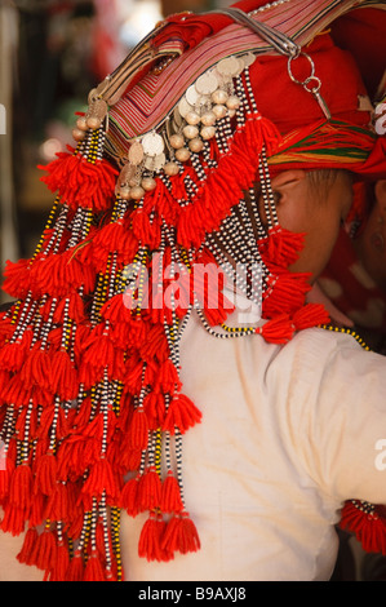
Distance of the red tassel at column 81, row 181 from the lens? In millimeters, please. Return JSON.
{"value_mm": 986}

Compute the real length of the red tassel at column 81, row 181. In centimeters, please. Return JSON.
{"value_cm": 7.5}

